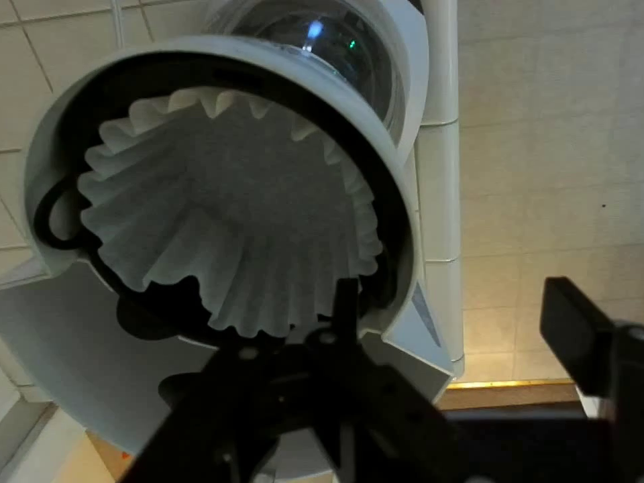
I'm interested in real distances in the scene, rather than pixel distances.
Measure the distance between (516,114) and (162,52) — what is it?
135.3 centimetres

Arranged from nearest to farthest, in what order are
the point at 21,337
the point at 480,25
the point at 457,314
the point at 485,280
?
the point at 21,337 < the point at 457,314 < the point at 480,25 < the point at 485,280

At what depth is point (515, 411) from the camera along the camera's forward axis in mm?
1940

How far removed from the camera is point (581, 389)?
12.9 centimetres

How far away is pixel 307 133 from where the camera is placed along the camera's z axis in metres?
0.171

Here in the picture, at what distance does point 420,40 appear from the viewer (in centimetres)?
40.0

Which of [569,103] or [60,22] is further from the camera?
[569,103]

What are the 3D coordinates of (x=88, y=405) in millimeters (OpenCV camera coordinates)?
(-119, 84, 262)

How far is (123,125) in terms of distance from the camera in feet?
0.583

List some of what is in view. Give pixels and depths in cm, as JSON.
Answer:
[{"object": "floor", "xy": [569, 168], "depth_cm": 138.8}]

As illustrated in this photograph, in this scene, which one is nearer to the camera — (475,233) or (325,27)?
(325,27)

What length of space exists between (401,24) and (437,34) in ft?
0.171

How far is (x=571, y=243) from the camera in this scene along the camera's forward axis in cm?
152.4

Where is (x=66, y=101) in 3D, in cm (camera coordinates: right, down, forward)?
(-8.4, -4.7, 17.2)

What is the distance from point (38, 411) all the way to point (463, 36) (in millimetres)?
1212

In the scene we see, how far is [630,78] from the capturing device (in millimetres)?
1226

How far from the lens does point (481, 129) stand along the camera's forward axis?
54.19 inches
